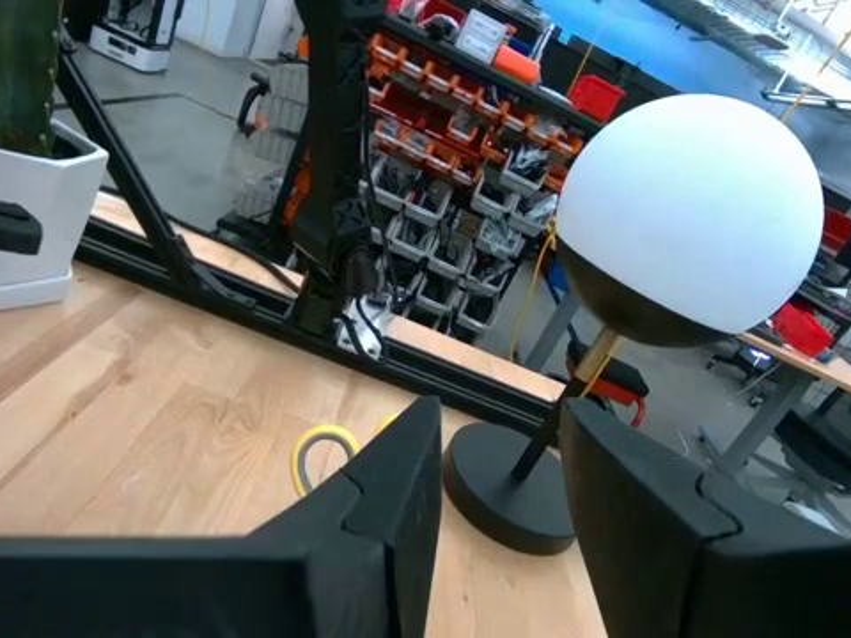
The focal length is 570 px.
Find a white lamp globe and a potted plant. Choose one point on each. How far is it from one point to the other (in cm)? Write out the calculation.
White lamp globe: at (690, 206), depth ≈ 39.7 cm
Potted plant: at (27, 165), depth ≈ 43.1 cm
Gap in the image plane ≈ 49.2 cm
Depth gap = 43.1 − 39.7 = 3.4 cm
Straight-line distance = √(gap in the image plane² + depth gap²) = √(49.2² + 3.4²) = 49.3 cm
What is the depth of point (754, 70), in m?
4.333
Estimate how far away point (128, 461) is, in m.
0.410
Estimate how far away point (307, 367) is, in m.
0.610
